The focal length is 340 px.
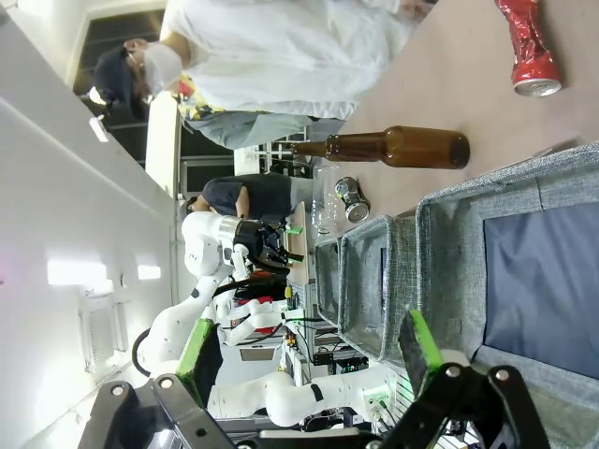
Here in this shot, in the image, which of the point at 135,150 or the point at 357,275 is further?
the point at 135,150

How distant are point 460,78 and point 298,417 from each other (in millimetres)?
925

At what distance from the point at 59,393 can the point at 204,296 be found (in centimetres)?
189.5

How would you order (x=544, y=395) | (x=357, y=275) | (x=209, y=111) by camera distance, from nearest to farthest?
(x=544, y=395)
(x=357, y=275)
(x=209, y=111)

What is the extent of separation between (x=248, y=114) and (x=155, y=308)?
3.530 metres

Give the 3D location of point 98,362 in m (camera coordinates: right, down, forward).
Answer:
(-1.728, 1.129, 2.407)

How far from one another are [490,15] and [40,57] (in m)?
2.591

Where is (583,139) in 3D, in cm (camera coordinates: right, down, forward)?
(26.0, -8.4, 22.5)

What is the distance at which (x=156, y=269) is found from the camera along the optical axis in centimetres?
439.3

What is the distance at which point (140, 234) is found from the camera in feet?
12.825

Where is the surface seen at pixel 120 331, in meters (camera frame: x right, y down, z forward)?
(-1.764, 0.987, 2.913)

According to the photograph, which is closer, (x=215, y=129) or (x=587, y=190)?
(x=587, y=190)

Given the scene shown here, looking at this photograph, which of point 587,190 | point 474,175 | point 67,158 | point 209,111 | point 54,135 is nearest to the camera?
point 587,190

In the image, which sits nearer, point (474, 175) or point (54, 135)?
point (474, 175)

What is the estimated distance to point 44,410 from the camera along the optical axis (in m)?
1.511

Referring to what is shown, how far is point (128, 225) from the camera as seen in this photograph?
352.3cm

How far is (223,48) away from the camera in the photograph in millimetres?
727

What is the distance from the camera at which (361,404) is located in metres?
0.939

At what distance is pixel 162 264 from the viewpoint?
4.623 meters

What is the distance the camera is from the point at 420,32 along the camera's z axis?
490 millimetres

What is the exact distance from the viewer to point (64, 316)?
6.644 feet

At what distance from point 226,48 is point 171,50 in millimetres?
134

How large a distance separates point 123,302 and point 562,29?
370.2 cm
